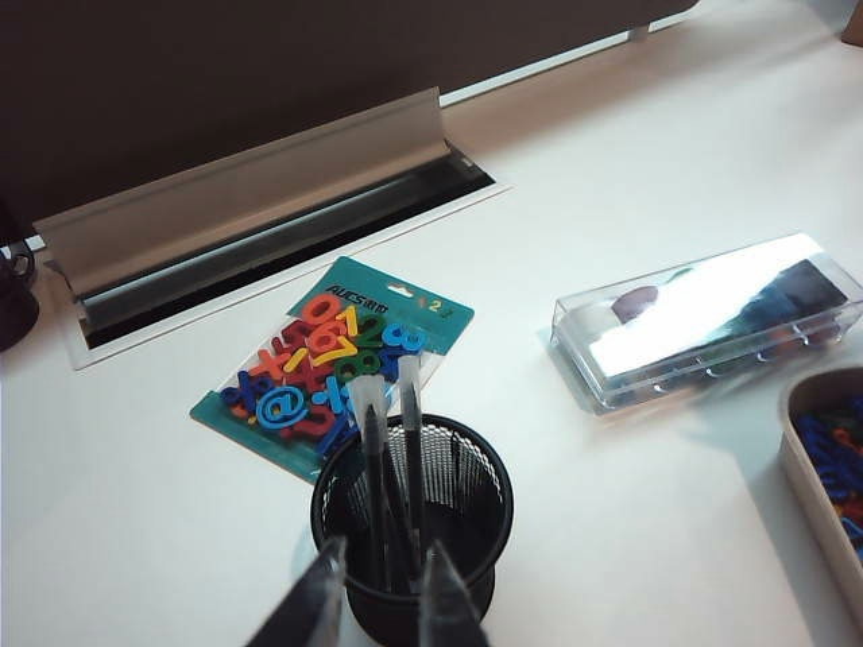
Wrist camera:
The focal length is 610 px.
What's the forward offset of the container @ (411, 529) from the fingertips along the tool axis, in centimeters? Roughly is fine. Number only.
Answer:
15
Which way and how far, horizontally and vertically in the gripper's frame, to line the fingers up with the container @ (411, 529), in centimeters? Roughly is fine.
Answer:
left 1 / down 16
